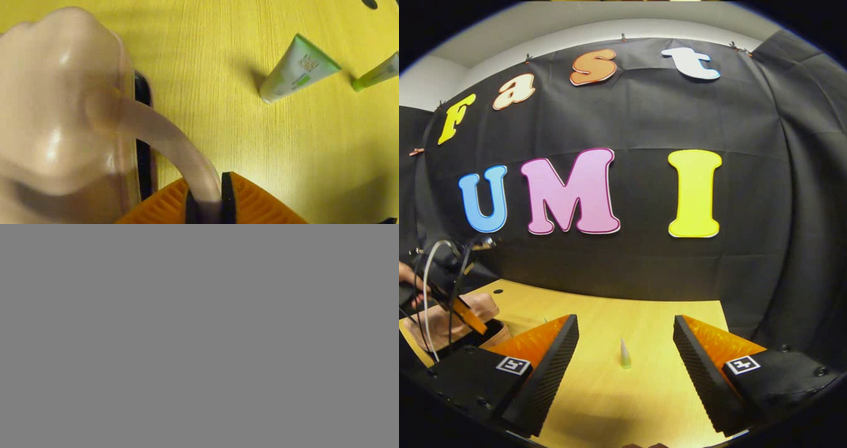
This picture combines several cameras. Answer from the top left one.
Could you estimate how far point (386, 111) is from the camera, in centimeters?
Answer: I'd say 34.5 cm.
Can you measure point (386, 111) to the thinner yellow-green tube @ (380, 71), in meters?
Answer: The distance is about 0.126 m.
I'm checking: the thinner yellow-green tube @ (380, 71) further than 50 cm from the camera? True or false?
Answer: False
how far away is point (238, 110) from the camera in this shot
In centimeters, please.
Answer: 32.3 cm from the camera.
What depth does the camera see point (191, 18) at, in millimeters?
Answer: Approximately 343 mm.
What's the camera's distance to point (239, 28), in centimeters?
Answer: About 34.7 cm.
